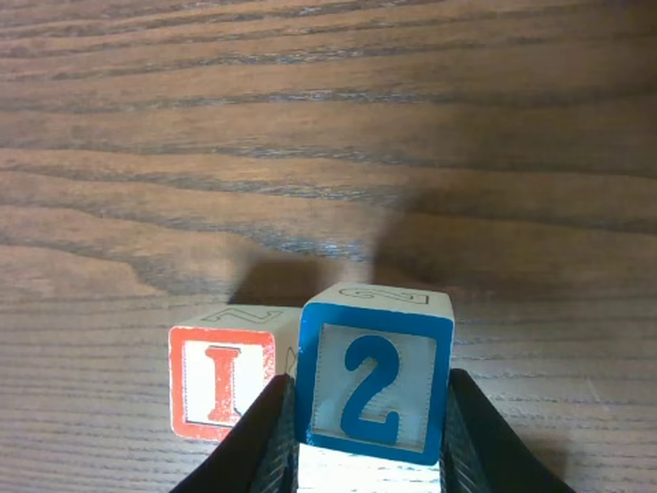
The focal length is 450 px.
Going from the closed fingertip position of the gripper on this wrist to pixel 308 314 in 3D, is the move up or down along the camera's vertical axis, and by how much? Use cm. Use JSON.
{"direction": "up", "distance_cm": 2.2}

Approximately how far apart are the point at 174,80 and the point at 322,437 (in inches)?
4.77

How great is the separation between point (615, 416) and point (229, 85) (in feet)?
0.49

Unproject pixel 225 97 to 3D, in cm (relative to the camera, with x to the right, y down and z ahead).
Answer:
(-3.3, -4.7, 14.4)

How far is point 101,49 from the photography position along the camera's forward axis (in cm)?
15.5

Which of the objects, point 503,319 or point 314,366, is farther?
point 503,319

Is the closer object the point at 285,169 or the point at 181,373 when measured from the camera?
the point at 181,373

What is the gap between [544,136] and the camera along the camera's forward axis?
0.12m

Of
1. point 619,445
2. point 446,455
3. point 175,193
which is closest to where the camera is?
point 446,455

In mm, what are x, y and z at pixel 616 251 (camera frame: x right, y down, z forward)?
(78, 1, 114)

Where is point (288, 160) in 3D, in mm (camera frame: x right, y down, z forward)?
(-12, -27, 139)

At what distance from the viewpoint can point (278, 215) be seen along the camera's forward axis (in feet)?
0.46

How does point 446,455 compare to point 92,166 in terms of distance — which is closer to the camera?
point 446,455

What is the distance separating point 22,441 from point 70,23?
0.501 feet

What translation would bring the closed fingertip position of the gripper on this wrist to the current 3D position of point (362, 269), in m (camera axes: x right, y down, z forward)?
(0.003, -0.028, 0.040)

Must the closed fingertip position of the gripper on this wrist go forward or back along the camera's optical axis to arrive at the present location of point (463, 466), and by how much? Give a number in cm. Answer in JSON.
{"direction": "back", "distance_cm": 3.4}

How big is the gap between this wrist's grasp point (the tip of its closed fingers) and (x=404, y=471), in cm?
5.6

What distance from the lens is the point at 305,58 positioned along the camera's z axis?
0.14 meters

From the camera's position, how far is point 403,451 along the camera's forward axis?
8.1cm

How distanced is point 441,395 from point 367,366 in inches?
0.57

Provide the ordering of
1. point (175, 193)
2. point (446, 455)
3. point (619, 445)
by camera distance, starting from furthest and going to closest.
point (175, 193), point (619, 445), point (446, 455)

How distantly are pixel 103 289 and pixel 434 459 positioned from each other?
0.13 m

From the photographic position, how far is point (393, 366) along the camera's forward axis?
3.18 inches

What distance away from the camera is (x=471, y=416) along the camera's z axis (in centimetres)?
7.0

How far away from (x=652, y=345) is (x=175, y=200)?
14.9 cm

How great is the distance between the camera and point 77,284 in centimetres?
16.3

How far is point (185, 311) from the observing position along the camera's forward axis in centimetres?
15.2
